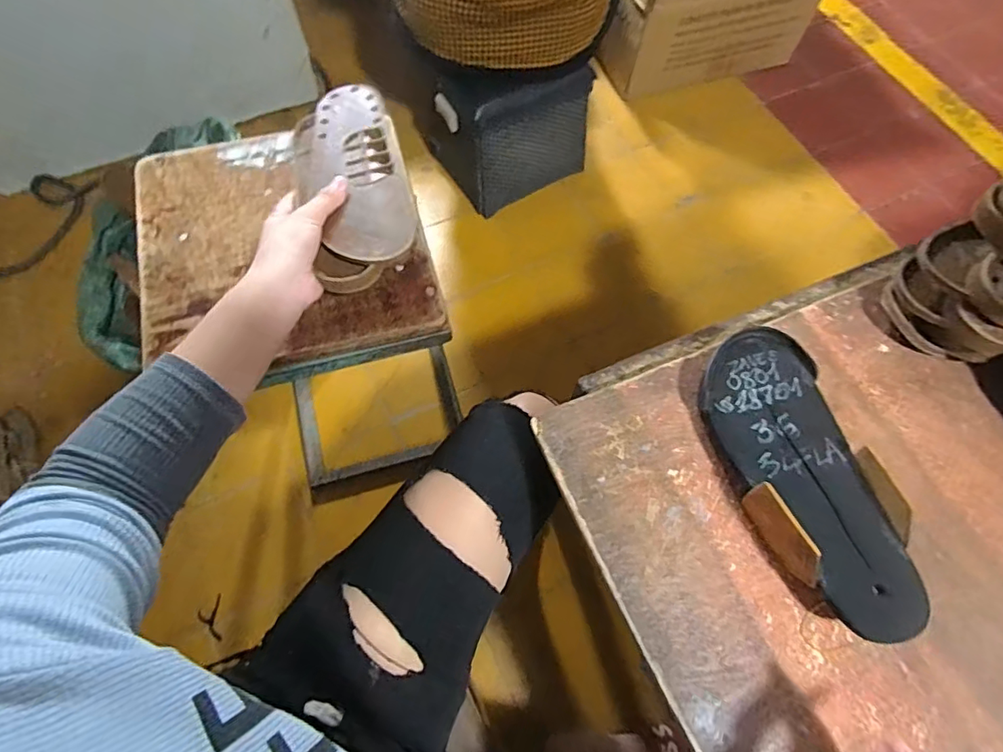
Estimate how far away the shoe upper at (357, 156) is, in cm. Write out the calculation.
Endpoints: (333, 88), (384, 263)
Real span: about 17.9 cm
Span in the image = sqrt((384 - 333)^2 + (263 - 88)^2) = 182 px
Focal length: about 530 px
Depth = focal length * real span / span in the image = 530 * 17.9 / 182 = 52.1 cm
